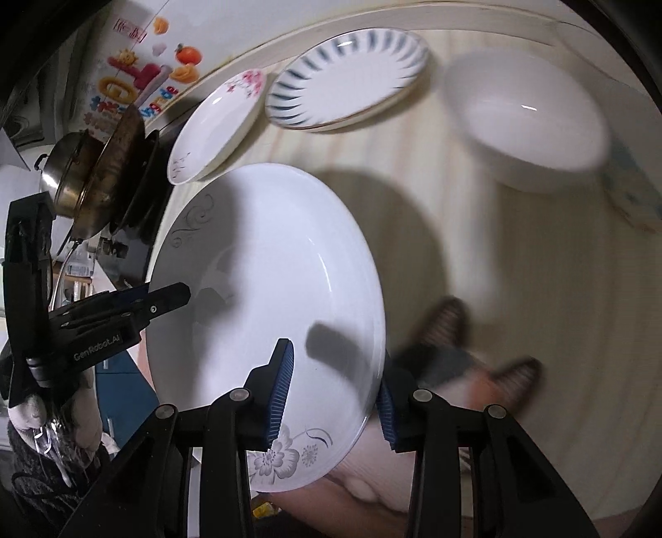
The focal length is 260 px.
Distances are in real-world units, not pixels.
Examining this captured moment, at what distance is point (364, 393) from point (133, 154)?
0.484 m

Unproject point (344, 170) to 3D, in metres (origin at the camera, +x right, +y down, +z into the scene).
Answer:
(0.012, -0.090, 0.200)

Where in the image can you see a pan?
(112, 166)

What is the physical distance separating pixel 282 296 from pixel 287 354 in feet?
0.173

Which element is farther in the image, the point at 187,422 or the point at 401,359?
the point at 401,359

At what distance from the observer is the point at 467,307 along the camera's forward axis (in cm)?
14.2

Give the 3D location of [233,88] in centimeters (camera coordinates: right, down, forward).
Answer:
(-15.9, -31.3, 31.3)

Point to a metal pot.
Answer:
(70,174)

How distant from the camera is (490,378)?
127 millimetres

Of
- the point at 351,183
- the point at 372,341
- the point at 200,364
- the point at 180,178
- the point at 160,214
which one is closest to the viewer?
the point at 372,341

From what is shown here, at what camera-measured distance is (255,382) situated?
0.080 m

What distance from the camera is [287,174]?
11.7 centimetres

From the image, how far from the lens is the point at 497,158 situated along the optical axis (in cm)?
14.2

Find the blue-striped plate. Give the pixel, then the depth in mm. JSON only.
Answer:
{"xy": [348, 81], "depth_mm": 220}

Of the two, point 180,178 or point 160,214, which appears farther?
point 160,214

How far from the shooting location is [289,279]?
0.146 metres

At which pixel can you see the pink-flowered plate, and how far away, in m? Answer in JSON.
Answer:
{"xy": [219, 120], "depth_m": 0.332}

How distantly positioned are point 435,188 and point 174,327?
21.9cm

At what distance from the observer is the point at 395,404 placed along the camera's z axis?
7.1cm

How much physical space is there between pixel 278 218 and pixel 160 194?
15.39 inches

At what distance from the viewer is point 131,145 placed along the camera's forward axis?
291 mm

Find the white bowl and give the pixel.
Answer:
(526,120)
